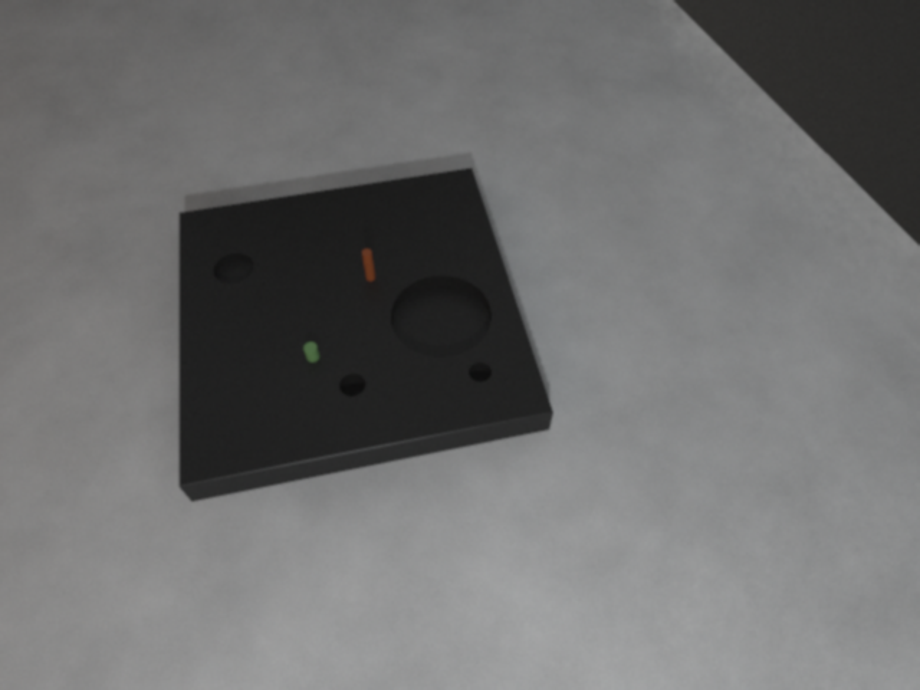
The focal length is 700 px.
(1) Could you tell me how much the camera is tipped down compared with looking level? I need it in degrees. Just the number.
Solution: 56
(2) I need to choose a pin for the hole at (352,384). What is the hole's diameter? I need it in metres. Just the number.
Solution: 0.013
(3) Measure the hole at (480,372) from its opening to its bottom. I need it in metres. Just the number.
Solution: 0.011
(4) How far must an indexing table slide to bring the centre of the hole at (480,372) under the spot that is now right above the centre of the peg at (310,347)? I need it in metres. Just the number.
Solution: 0.085
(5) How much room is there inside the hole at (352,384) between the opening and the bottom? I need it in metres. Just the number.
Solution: 0.012
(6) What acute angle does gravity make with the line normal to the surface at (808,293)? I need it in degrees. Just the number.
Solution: 0
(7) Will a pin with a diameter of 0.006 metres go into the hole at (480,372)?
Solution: Yes
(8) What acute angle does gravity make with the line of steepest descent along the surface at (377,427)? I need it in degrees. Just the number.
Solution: 90
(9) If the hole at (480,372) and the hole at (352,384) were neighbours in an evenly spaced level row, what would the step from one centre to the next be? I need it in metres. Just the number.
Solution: 0.063
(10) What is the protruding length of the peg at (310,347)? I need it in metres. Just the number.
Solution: 0.008
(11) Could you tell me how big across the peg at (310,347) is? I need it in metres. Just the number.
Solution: 0.006
